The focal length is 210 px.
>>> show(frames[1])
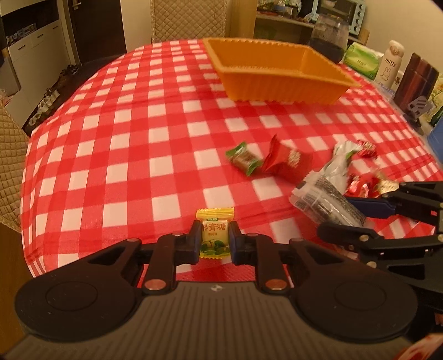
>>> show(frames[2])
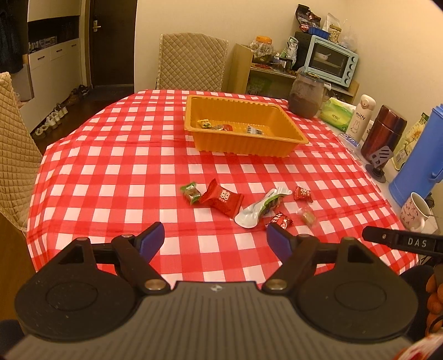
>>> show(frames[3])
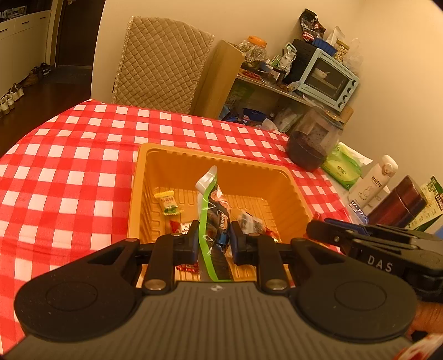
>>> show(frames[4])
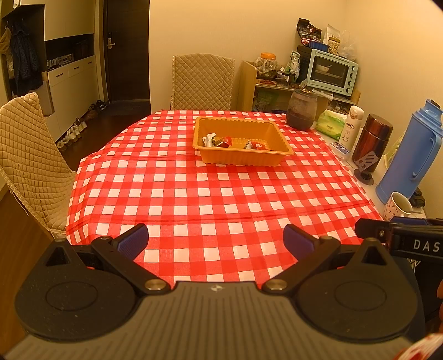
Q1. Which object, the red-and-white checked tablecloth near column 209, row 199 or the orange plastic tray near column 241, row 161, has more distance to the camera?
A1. The orange plastic tray

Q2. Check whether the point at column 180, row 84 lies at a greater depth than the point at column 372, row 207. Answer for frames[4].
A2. Yes

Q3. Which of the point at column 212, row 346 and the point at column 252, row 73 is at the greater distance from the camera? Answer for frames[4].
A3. The point at column 252, row 73

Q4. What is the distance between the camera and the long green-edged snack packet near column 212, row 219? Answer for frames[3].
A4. Approximately 15.0cm

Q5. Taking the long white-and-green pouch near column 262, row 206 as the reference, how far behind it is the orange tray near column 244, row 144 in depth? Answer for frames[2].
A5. Approximately 12.8cm

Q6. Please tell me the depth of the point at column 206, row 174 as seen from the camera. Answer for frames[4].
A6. Approximately 54.0cm

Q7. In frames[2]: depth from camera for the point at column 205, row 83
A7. Approximately 126.2cm

